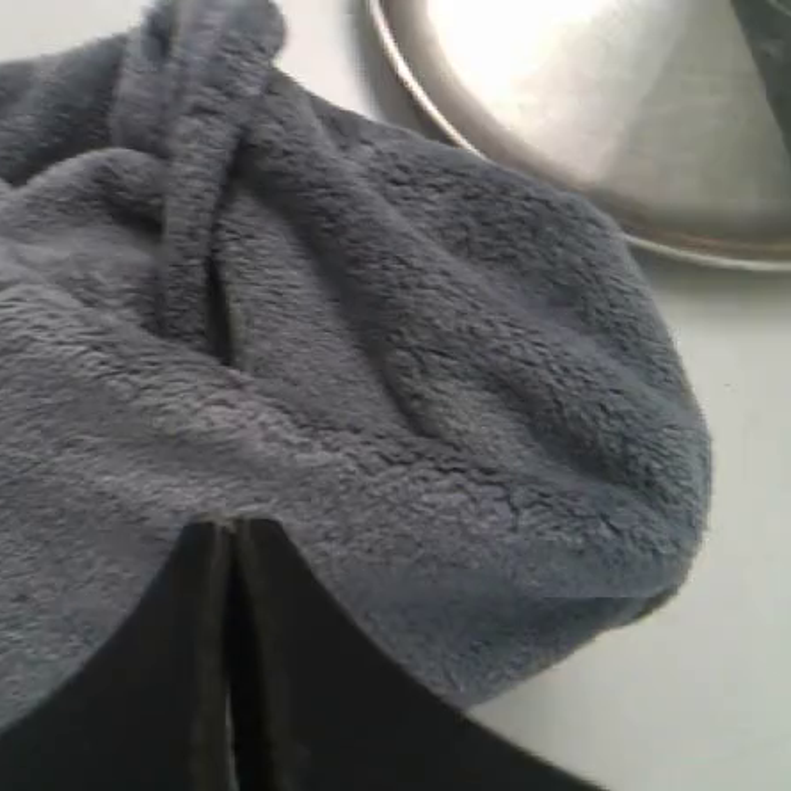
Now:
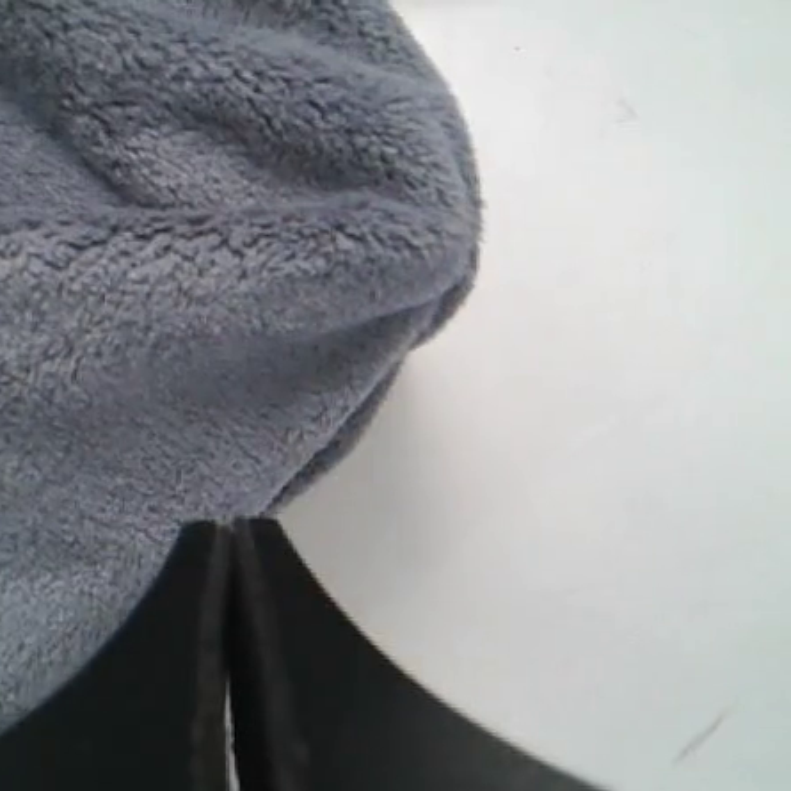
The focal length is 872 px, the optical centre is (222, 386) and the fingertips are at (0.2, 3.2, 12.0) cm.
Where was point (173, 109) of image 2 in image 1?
[482, 371]
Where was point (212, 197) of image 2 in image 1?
[490, 449]
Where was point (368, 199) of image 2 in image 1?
[628, 500]
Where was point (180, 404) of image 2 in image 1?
[410, 613]
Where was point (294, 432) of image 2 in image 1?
[494, 672]
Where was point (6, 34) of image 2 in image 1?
[367, 273]
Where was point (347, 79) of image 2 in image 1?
[635, 396]
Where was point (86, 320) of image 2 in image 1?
[372, 521]
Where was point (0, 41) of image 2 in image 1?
[359, 276]
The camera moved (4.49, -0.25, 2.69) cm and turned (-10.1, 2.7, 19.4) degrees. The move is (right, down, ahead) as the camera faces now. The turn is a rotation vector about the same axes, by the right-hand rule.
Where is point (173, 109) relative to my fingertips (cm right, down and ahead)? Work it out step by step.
Same point in image 1: (482, 371)
Lens distortion: small
Corrected for the turn = (482, 371) rotated by (10.1, -2.7, -19.4) degrees = (399, 138)
Shift in x = 399 - 173 = 226 px
Pixels from centre = 399 - 222 = 177 px
Depth = (focal length * move right - pixels from centre * move ahead) / shift = (872 * 4.49 - 177 * 2.69) / 226 = (3915.28 - 476.13) / 226 = 3439.15 / 226 = 15.2 cm
Right of the camera = (x - centre x) * depth / focal length = (173 - 222) * 15.2 / 872 = -0.9 cm
Down from the camera = (y - centre y) * depth / focal length = (109 - 386) * 15.2 / 872 = -4.8 cm
From the fingertips = (right, down, depth) - fingertips = (-0.9, -4.8, 15.2) - (0.2, 3.2, 12.0) = (-1.1, -8.0, 3.2) cm
Would closing now pinch that exact spot? no
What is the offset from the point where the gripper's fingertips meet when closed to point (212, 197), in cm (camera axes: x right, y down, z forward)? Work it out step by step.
Same point in image 1: (490, 449)
Lens distortion: small
Corrected for the turn = (490, 449) rotated by (10.1, -2.7, -19.4) degrees = (429, 212)
Shift in x = 429 - 212 = 217 px
Pixels from centre = 429 - 222 = 207 px
Depth = (focal length * move right - pixels from centre * move ahead) / shift = (872 * 4.49 - 207 * 2.69) / 217 = (3915.28 - 556.83) / 217 = 3358.45 / 217 = 15.5 cm
Right of the camera = (x - centre x) * depth / focal length = (212 - 222) * 15.5 / 872 = -0.2 cm
Down from the camera = (y - centre y) * depth / focal length = (197 - 386) * 15.5 / 872 = -3.4 cm
From the fingertips = (right, down, depth) - fingertips = (-0.2, -3.4, 15.5) - (0.2, 3.2, 12.0) = (-0.4, -6.6, 3.5) cm
Would closing now pinch that exact spot? no
